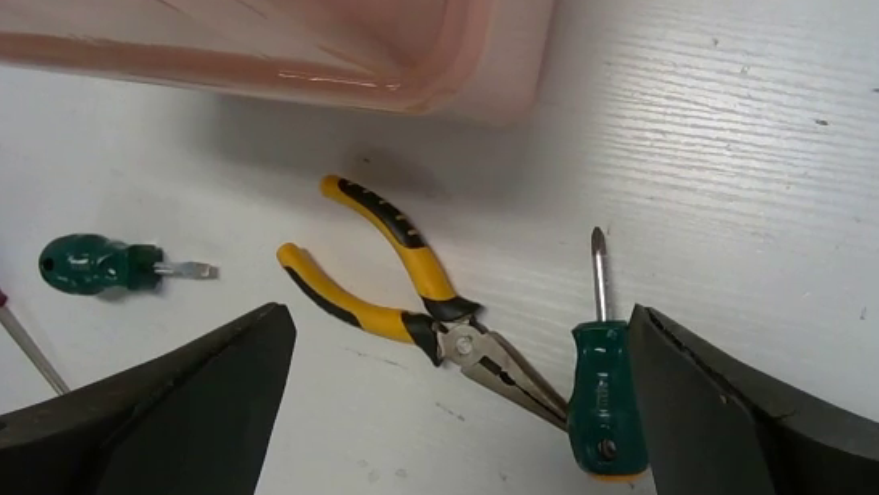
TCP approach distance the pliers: 0.067 m
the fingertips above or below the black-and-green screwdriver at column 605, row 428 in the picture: above
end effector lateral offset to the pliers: left by 0.011 m
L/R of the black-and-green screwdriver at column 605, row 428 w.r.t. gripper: right
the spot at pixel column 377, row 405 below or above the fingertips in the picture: below
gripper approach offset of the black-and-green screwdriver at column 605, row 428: 0.016 m
